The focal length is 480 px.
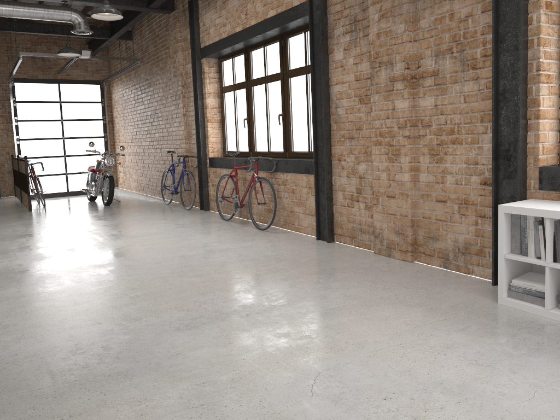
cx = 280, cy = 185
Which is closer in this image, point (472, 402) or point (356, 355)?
point (472, 402)

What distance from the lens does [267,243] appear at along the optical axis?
18.2ft

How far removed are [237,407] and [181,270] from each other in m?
2.47

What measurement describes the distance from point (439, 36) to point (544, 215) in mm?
1796

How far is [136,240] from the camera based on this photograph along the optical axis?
19.8 feet

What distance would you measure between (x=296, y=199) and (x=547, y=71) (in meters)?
3.28

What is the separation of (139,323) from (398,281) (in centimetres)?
202

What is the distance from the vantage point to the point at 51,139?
12.7 meters

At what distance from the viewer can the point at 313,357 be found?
2622 mm

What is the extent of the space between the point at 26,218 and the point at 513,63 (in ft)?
25.8

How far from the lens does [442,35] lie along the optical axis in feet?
13.2

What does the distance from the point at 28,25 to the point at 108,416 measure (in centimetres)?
1010

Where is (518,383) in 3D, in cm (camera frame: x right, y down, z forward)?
(112, 93, 227)

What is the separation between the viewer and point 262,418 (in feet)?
6.81

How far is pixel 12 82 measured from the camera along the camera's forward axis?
12120 mm

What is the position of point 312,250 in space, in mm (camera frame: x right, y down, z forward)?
(344, 684, 5119)

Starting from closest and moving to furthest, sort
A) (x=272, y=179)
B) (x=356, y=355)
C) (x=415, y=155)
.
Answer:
(x=356, y=355) → (x=415, y=155) → (x=272, y=179)

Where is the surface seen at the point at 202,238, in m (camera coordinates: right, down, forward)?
(-0.95, 0.66, 5.96)

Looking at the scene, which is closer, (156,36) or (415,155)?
(415,155)

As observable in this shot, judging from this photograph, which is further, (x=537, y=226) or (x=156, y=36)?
(x=156, y=36)

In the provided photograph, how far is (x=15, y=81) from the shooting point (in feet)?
40.0

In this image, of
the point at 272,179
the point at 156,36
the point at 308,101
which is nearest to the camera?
the point at 308,101

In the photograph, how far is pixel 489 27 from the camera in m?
3.64
